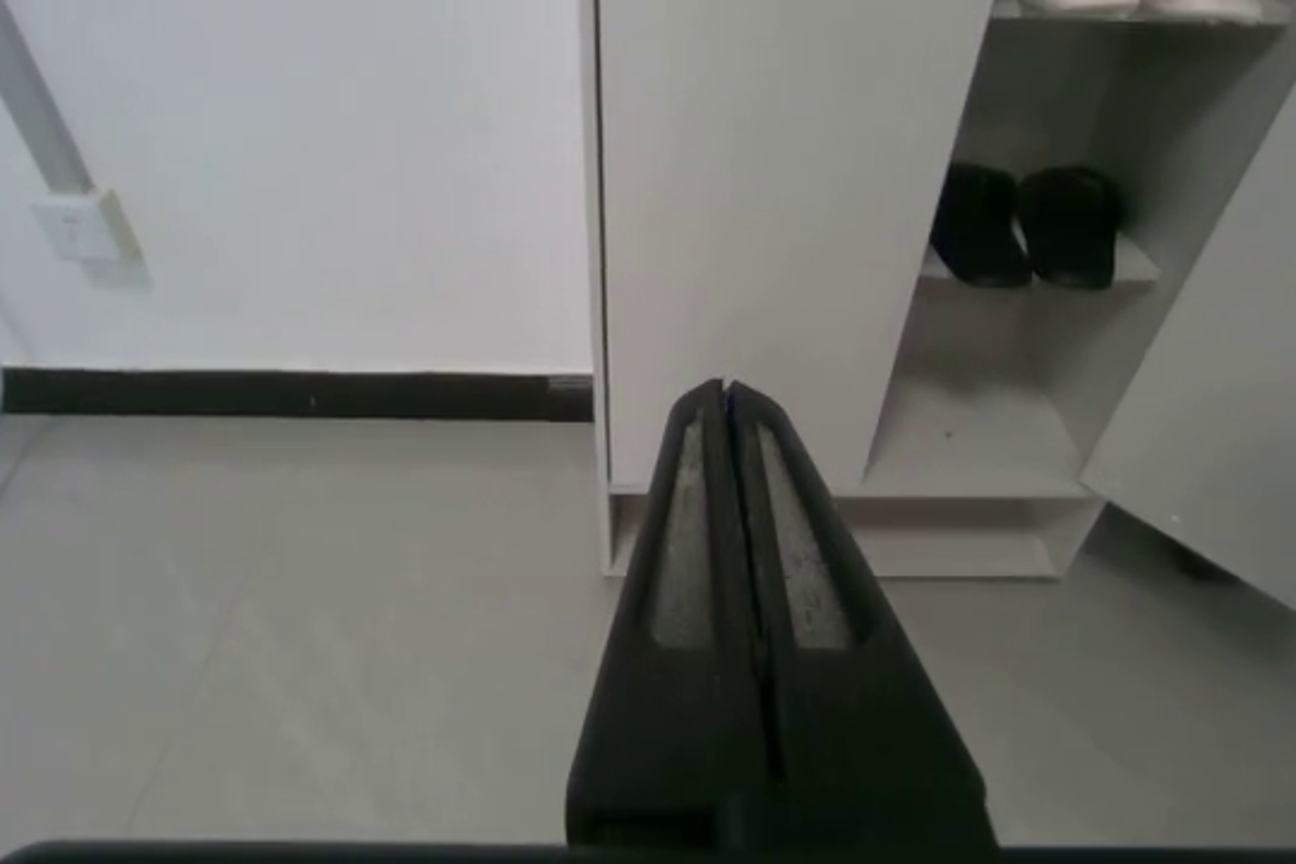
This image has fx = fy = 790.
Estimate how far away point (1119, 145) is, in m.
0.757
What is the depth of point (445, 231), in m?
0.880
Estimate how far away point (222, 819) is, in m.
0.663
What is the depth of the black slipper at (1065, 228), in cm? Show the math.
True size ≈ 8.3 cm
Edges: (1021, 228), (1117, 228)
Apparent size = 1117 - 1021 = 96 px
Distance from the camera = focal length * true size / apparent size = 790 * 8.3 / 96 = 68.3 cm
